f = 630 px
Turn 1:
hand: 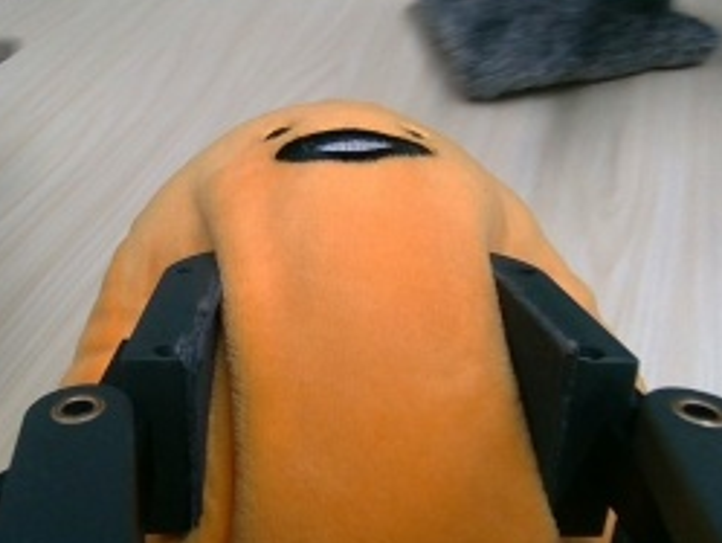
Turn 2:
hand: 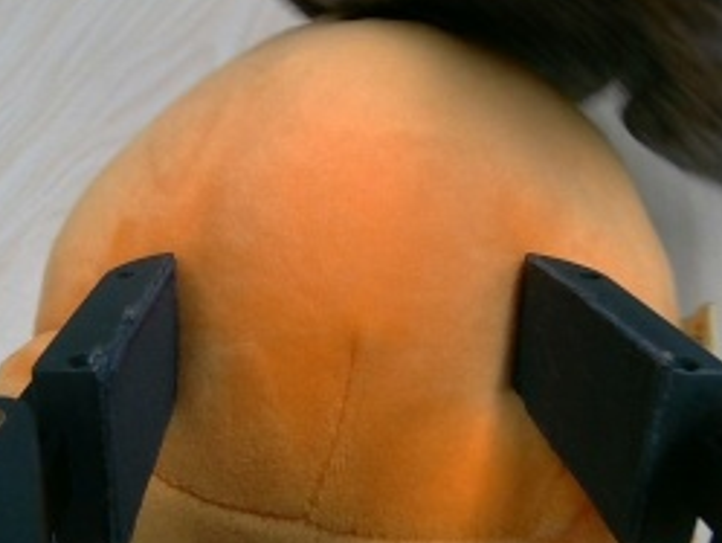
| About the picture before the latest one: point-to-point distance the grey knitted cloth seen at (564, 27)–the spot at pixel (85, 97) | 305 millimeters |
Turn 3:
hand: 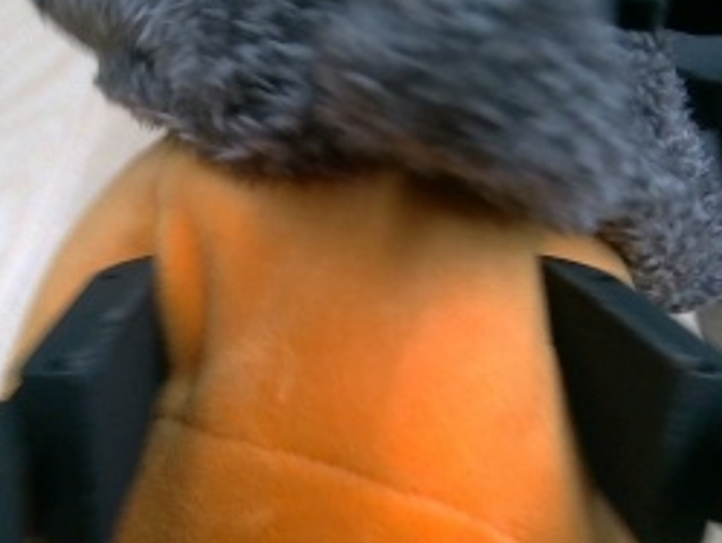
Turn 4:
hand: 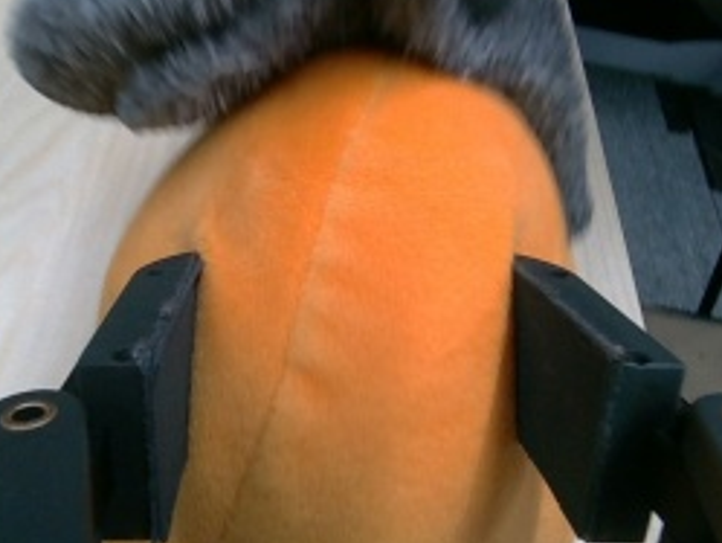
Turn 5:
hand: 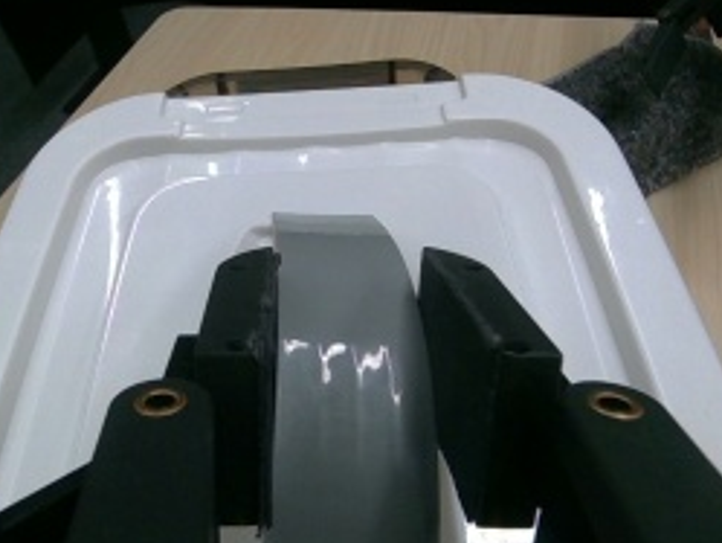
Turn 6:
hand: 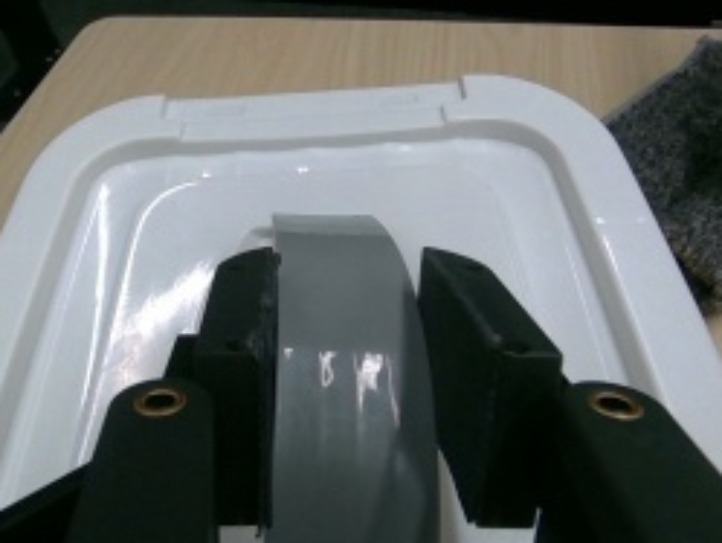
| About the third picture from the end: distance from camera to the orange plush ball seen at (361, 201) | 92 millimeters |
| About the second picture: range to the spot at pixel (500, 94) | 107 millimeters |
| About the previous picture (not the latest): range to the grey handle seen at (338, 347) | 85 millimeters |
